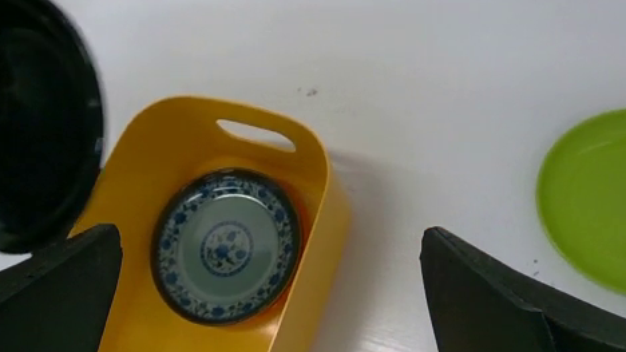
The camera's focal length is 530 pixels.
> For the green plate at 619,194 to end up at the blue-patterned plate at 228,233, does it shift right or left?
Left
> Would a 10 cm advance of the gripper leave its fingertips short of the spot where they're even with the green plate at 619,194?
Yes
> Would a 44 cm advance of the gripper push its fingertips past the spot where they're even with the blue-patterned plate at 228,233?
Yes
